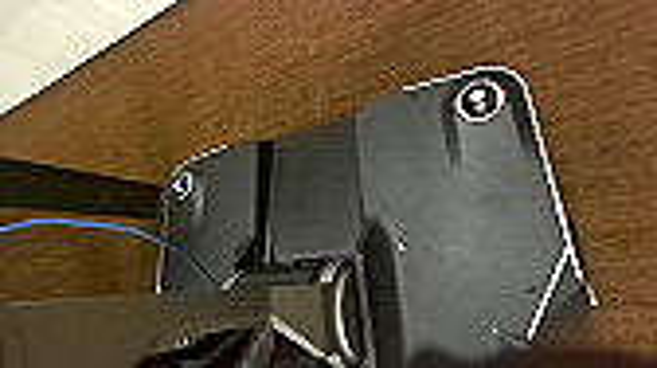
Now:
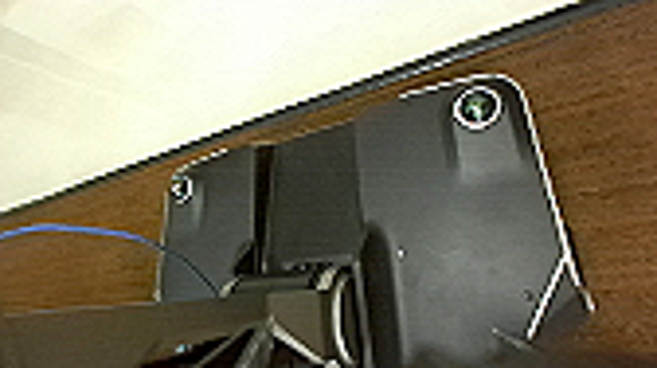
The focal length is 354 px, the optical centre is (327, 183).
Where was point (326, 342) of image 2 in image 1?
[328, 336]
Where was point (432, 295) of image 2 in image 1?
[434, 290]
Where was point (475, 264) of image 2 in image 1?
[477, 258]
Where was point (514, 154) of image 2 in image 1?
[515, 146]
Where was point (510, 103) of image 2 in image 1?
[511, 95]
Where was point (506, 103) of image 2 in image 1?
[507, 95]
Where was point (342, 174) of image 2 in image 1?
[343, 168]
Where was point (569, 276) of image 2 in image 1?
[572, 267]
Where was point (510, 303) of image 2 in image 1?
[511, 299]
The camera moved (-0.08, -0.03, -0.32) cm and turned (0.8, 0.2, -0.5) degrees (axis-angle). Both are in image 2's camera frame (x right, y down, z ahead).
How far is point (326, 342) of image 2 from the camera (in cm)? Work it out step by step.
In image 1: (328, 336)
Lens distortion: small
Without the rotation = (328, 336) rotated by (-0.8, -0.2, 0.5) degrees = (325, 342)
Disparity in x = 325 - 326 = -1 px, too small to triangulate
Depth by eye: about 38.2 cm
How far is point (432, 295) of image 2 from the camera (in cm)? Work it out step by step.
In image 1: (434, 290)
Lens distortion: small
Without the rotation = (434, 290) rotated by (-0.8, -0.2, 0.5) degrees = (432, 296)
Disparity in y = 296 - 295 = 1 px, too small to triangulate
Depth by eye: about 43.8 cm
